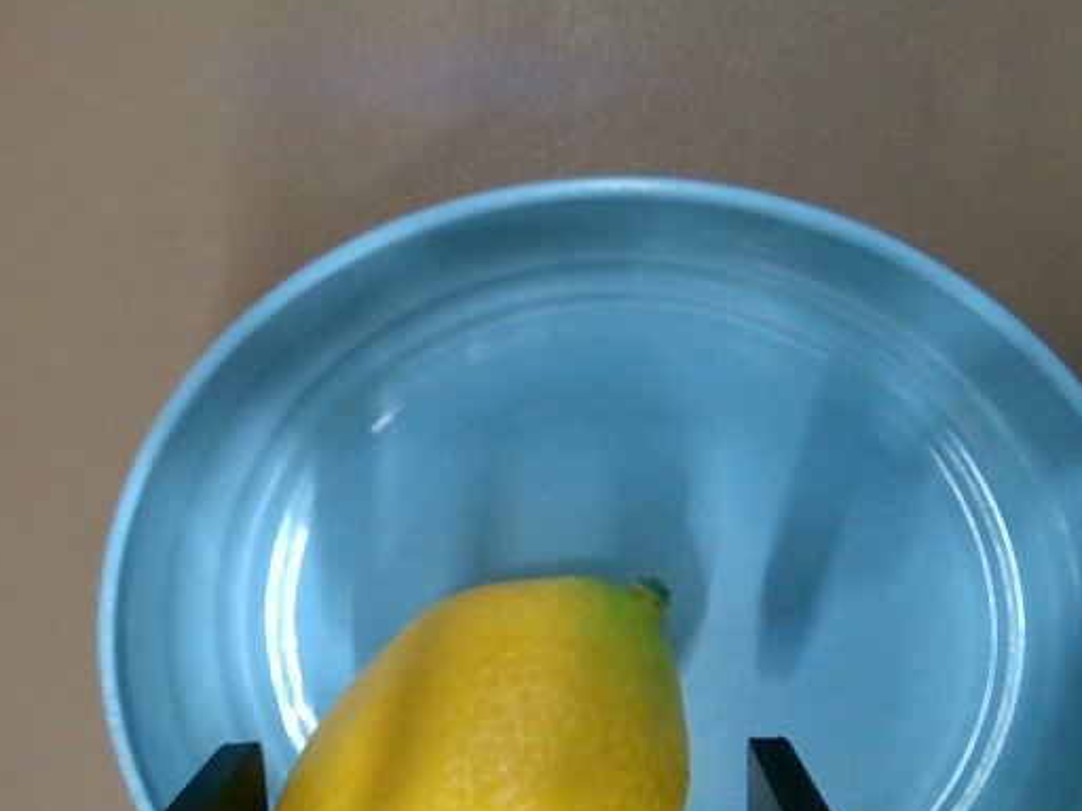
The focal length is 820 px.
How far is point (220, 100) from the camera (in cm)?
14.9
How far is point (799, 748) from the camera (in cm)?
17.0
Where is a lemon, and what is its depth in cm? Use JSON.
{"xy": [484, 797], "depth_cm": 11.3}
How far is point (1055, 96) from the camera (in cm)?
13.8
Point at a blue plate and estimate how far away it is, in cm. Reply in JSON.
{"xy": [719, 391], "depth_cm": 14.7}
